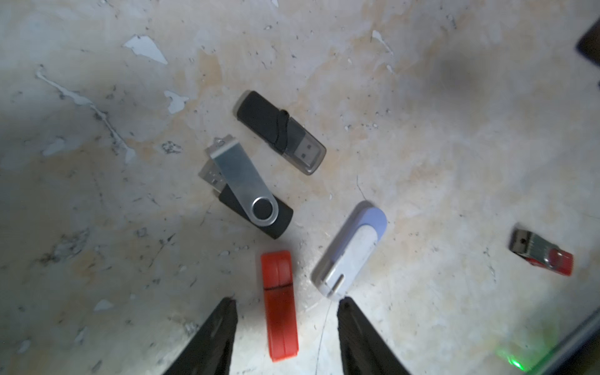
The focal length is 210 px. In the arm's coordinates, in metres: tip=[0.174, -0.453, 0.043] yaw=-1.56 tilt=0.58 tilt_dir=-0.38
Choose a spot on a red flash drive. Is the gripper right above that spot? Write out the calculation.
Red flash drive: at (280, 306)
Where the gripper would land: (281, 287)
Gap right in the image ≈ -0.001 m
Gap up in the image ≈ -0.010 m
Image right, in the arm's axes = (cos(yaw), sin(yaw)) = (cos(-1.56), sin(-1.56)) = (0.011, -1.000)
Image up, in the arm's axes = (-sin(yaw), cos(yaw)) = (1.000, 0.011)
Move = gap right × image right + gap up × image up = -0.001 × (0.011, -1.000) + (-0.010) × (1.000, 0.011) = (-0.010, 0.001) m
New position = tip + move = (0.174, -0.453) + (-0.010, 0.001) = (0.164, -0.452) m
Length of the move = √((-0.010)² + 0.001²) = 0.010 m
Lined up (within 0.02 m)? 0.010 < 0.02, so yes
